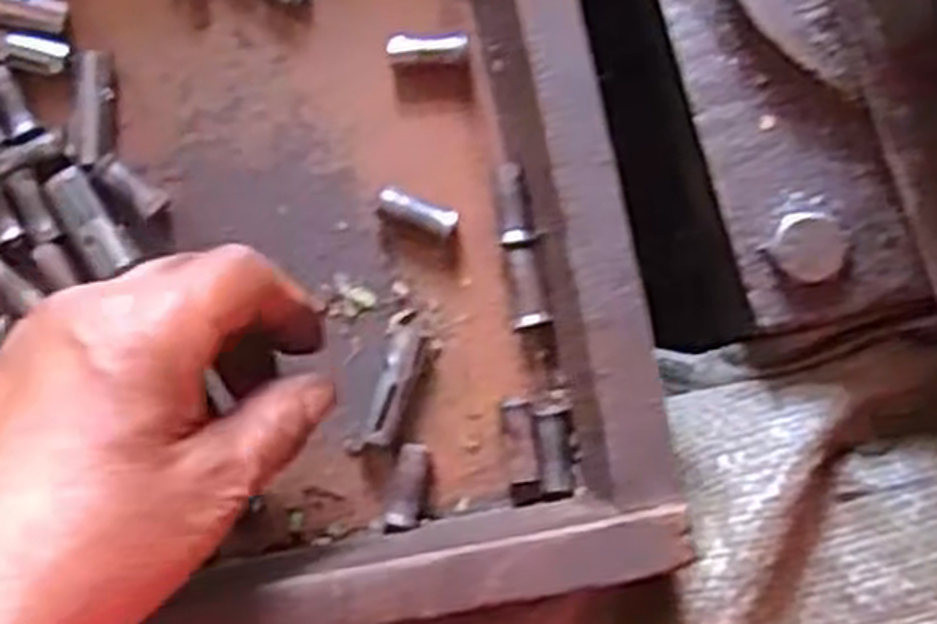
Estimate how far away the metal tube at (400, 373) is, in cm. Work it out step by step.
Edges: (415, 314), (381, 448)
Physical span ≈ 4.3 cm
Apparent span = √((415 − 381)² + (448 − 314)²) = 138 px
Focal length ≈ 1210 px
Depth = focal length × physical span / apparent span = 1210 × 4.3 / 138 = 37.7 cm
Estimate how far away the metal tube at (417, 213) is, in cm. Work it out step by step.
Edges: (376, 196), (458, 228)
Physical span ≈ 2.7 cm
Apparent span = √((458 − 376)² + (228 − 196)²) = 88 px
Depth = focal length × physical span / apparent span = 1210 × 2.7 / 88 = 37.1 cm
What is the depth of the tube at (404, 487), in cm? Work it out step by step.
Edges: (416, 443), (400, 531)
Physical span ≈ 2.8 cm
Apparent span = √((416 − 400)² + (531 − 443)²) = 89 px
Depth = focal length × physical span / apparent span = 1210 × 2.8 / 89 = 38.1 cm
